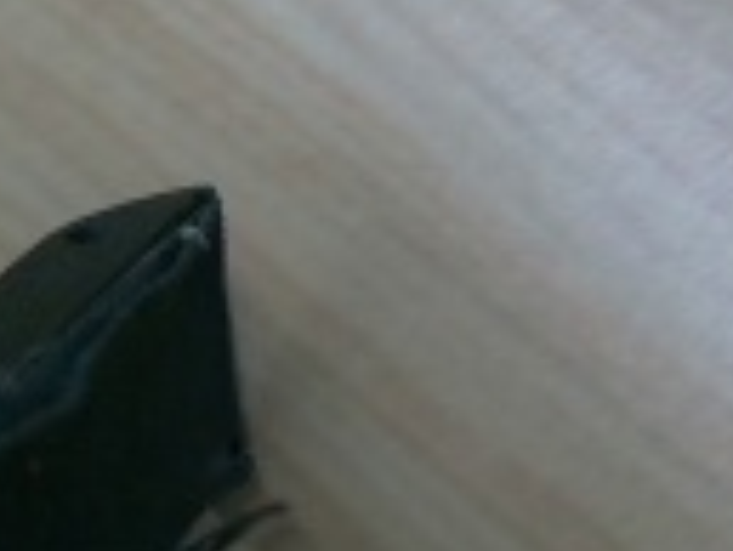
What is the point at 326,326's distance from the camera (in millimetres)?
110

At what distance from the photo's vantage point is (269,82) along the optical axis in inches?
4.56

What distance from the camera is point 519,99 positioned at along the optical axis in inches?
4.33

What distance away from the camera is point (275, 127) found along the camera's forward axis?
115 mm

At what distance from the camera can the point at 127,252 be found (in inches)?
3.25

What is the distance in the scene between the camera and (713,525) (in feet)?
0.324

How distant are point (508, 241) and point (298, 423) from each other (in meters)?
0.023

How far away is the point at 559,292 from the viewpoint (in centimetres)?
10.6

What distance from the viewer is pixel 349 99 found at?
11.4 cm

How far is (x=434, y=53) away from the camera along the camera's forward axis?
0.113 metres

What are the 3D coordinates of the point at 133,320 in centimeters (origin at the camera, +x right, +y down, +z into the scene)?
(-1.3, 0.2, 7.9)

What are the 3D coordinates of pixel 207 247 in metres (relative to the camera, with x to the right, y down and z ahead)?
(-0.010, -0.002, 0.088)

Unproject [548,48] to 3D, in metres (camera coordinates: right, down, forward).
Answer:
(0.016, -0.021, 0.110)
